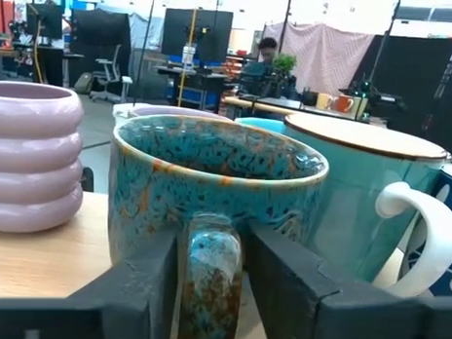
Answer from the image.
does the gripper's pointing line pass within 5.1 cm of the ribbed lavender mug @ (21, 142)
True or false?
false
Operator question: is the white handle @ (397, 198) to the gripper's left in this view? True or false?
false
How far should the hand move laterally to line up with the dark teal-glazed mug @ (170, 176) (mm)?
Probably 15 mm left.
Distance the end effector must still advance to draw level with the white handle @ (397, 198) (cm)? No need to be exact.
Roughly 5 cm ahead of the tips.
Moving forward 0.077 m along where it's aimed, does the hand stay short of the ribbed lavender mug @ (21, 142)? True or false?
true
